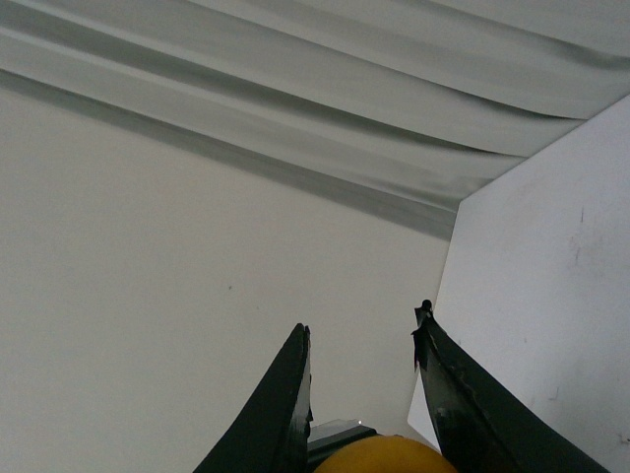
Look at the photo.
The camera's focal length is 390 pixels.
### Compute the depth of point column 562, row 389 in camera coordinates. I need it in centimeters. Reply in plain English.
Looking through the camera, point column 562, row 389 is about 41.1cm away.

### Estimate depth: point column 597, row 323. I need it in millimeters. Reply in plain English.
In camera coordinates, point column 597, row 323 has a depth of 392mm.

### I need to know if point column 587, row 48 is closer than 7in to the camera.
no

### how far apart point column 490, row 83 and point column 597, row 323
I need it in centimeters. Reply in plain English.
The actual distance between point column 490, row 83 and point column 597, row 323 is close to 28.4cm.

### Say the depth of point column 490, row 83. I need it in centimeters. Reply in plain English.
The camera sees point column 490, row 83 at a depth of 44.9cm.

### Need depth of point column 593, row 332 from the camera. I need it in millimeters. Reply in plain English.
The distance between the lens and point column 593, row 332 is 394mm.

